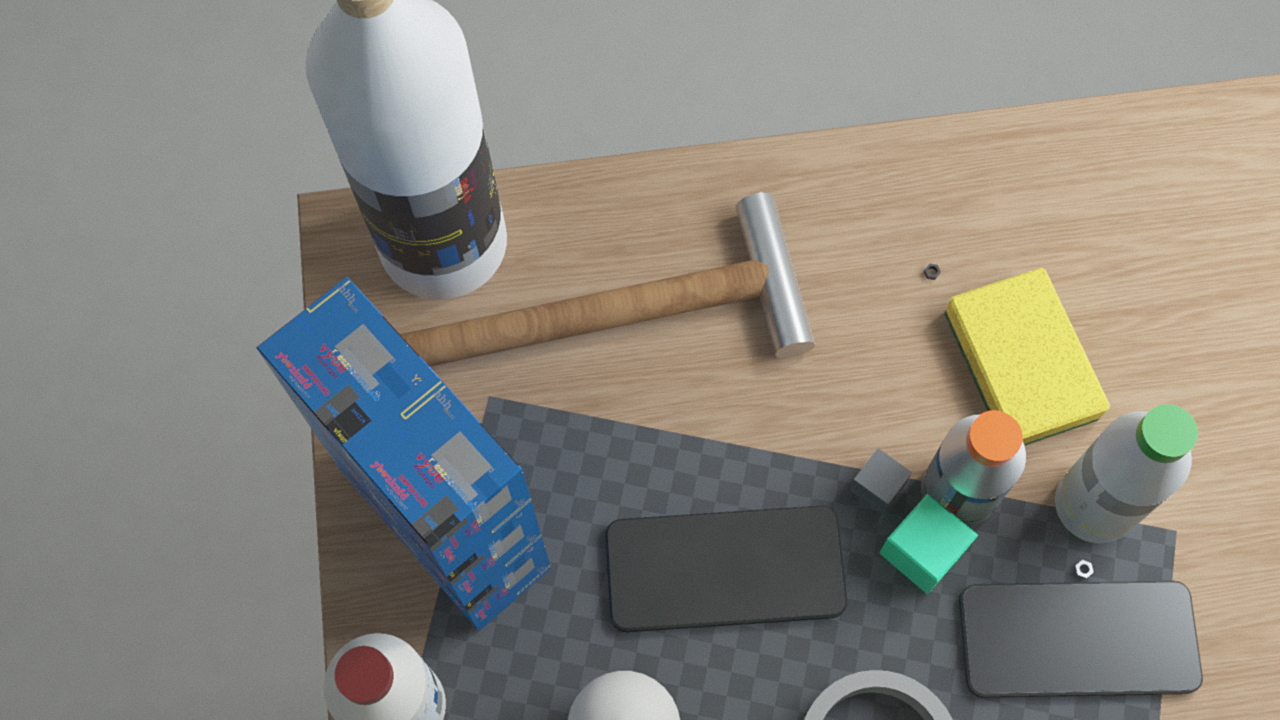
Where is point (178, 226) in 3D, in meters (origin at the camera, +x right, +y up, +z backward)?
(-0.628, 0.182, -2.097)

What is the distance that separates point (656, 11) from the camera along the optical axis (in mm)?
2207

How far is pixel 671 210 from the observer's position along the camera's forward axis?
1.061 metres

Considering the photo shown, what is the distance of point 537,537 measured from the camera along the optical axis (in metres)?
0.889

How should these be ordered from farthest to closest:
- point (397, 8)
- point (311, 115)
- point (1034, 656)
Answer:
point (311, 115)
point (1034, 656)
point (397, 8)

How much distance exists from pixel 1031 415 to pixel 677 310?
23.7cm

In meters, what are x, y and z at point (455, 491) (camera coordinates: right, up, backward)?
(-0.091, -0.065, -0.761)

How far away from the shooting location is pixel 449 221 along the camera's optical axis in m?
0.938

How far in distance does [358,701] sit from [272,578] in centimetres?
114.8

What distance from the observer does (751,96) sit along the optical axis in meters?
2.157

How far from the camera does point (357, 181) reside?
35.38 inches

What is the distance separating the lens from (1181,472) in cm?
86.9

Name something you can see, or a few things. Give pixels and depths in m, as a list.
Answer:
- box (411, 450): 0.769 m
- block (927, 543): 0.937 m

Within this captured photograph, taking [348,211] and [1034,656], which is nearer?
[1034,656]

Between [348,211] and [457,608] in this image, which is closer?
[457,608]

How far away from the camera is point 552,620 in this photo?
3.157ft

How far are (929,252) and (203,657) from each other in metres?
1.200

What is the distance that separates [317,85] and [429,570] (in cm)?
30.0
